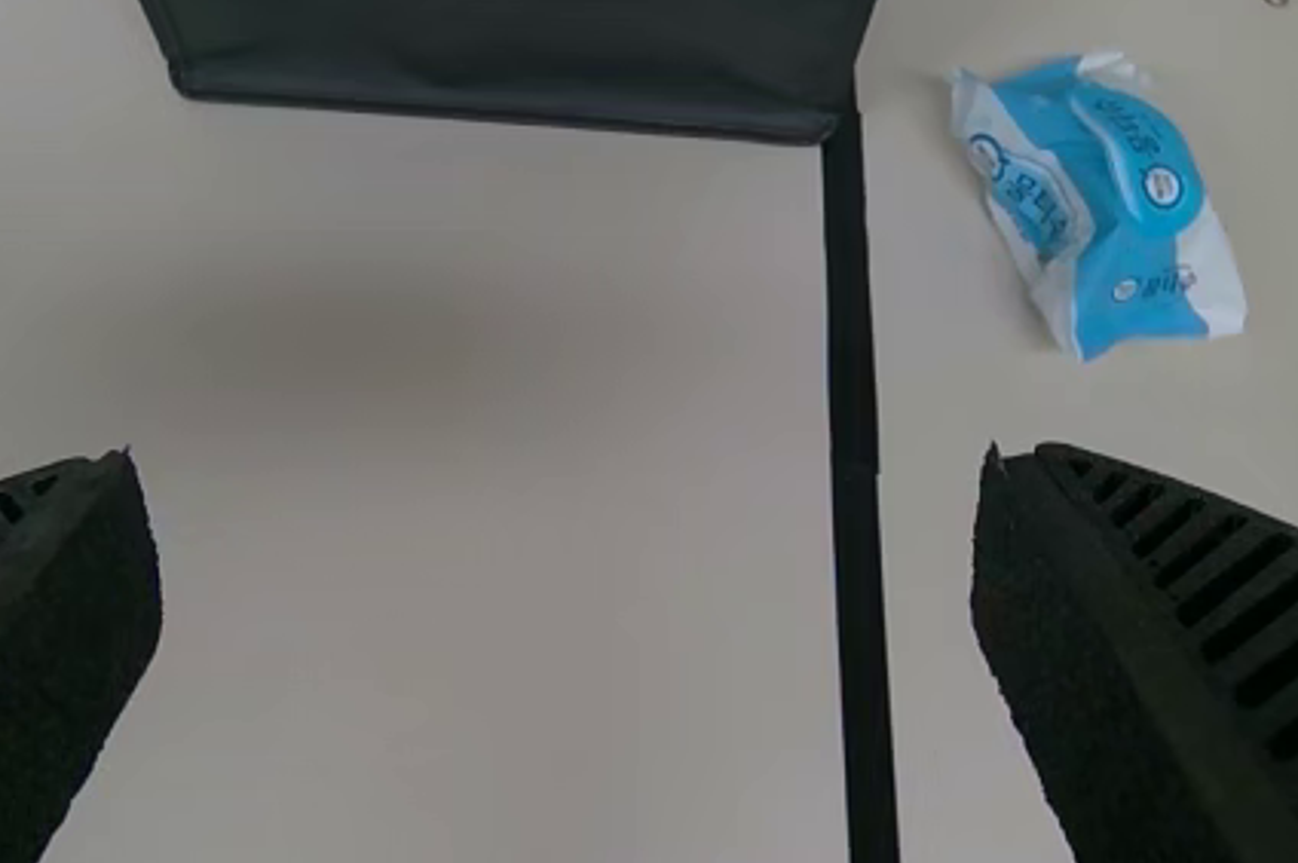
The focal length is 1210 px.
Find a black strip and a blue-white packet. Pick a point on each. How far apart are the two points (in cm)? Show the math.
Black strip: at (849, 292), depth ~ 50.6 cm
Blue-white packet: at (1100, 209), depth ~ 46.4 cm
Difference in the image plane ~ 9.5 cm
Depth difference = 50.6 - 46.4 = 4.2 cm
Distance = sqrt(difference in the image plane**2 + depth difference**2) = sqrt(9.5**2 + 4.2**2) = 10.4 cm
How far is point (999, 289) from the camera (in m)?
0.513
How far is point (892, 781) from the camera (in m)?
0.421
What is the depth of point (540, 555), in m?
0.446
